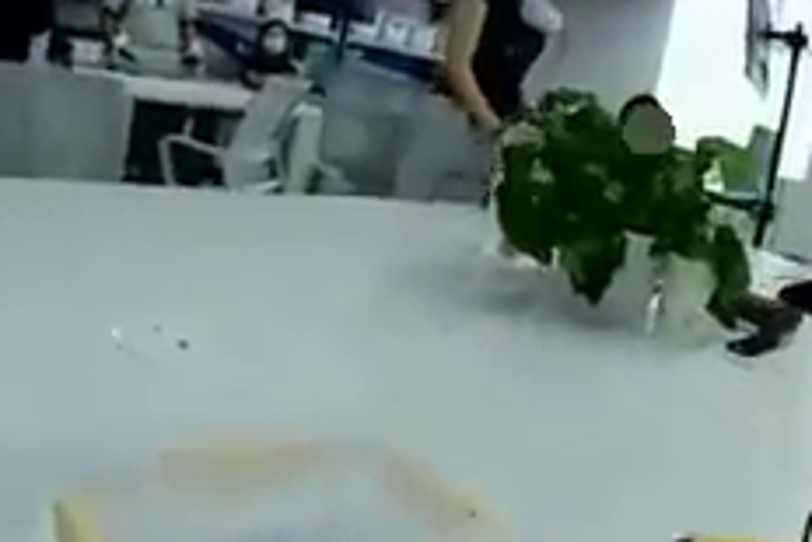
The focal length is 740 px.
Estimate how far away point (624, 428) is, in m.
0.617
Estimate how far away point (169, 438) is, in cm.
47.3
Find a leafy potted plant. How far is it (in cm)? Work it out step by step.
Pixel: (593, 204)
Opposite edges: (594, 302), (650, 143)
Size in the image = sqrt((650 - 594)^2 + (302 - 143)^2) = 169 px
True size: about 21.5 cm
Depth = focal length * true size / size in the image = 740 * 21.5 / 169 = 94.1 cm
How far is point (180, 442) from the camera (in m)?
0.472
